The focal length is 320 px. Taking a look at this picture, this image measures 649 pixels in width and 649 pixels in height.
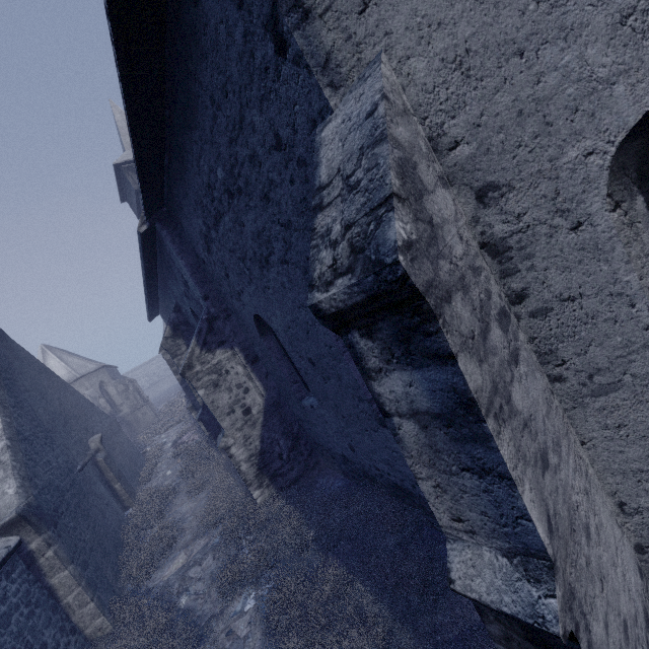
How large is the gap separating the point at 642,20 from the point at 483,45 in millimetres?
809

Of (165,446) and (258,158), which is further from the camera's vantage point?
(165,446)

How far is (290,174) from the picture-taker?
10.5 feet

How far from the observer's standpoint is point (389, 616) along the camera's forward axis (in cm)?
388

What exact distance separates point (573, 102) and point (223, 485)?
11.0m

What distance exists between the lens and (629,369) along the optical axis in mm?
2340

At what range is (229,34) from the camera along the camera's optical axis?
2.83m

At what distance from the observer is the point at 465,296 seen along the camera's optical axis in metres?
1.86

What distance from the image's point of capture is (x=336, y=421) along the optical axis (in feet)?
19.4

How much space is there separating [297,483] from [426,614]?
454cm

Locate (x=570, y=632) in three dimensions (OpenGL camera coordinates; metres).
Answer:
(1.21, -1.51, -1.60)

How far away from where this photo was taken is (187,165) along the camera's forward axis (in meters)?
5.11

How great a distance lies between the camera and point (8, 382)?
9609mm

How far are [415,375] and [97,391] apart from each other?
36502 mm

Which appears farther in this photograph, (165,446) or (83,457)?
(165,446)

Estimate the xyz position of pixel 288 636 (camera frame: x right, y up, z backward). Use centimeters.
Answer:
(-47, -411, -427)

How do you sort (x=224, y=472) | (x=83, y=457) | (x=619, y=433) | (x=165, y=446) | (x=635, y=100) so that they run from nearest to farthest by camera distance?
1. (x=635, y=100)
2. (x=619, y=433)
3. (x=224, y=472)
4. (x=83, y=457)
5. (x=165, y=446)

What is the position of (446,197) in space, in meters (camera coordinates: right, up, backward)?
(0.80, 0.83, -2.12)

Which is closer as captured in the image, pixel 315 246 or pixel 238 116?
pixel 315 246

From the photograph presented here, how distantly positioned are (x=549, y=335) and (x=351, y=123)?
6.82 feet

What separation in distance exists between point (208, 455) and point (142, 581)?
5.69m

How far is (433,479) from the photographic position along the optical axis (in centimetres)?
197

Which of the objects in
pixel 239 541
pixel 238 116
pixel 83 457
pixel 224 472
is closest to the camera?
pixel 238 116
